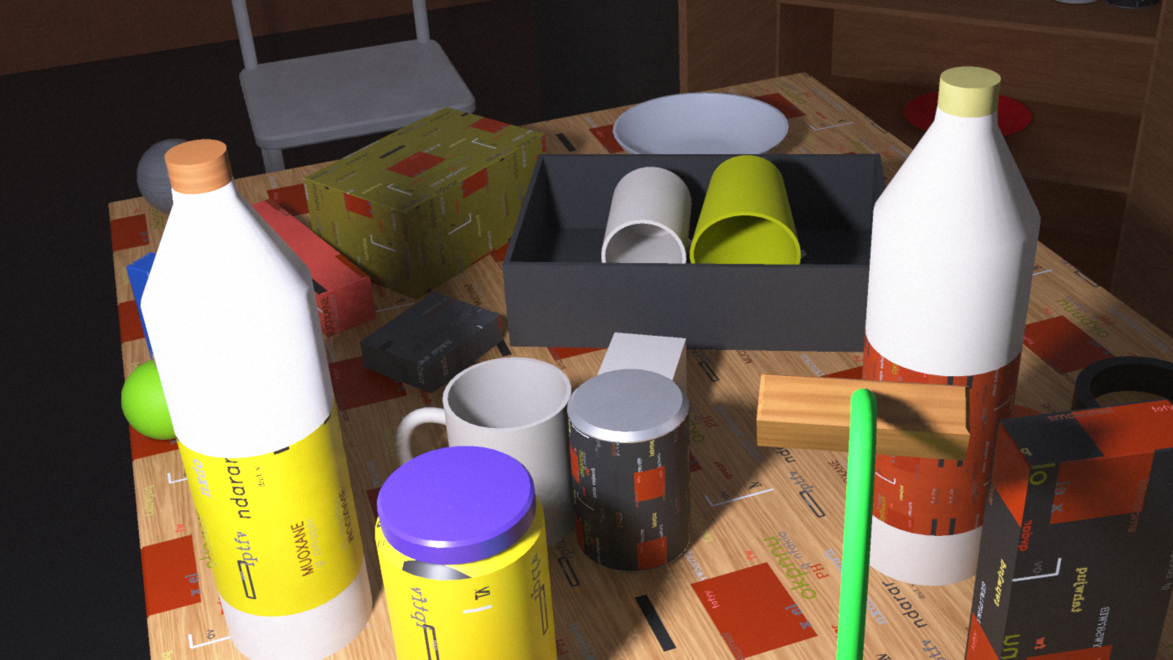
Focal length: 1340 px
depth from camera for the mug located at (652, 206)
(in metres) Around 1.074 meters
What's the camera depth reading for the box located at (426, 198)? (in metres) Around 1.111 meters
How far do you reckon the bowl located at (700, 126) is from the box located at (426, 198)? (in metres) Around 0.389 meters
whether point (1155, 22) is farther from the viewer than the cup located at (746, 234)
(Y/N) Y
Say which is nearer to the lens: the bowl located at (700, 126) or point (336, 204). Point (336, 204)
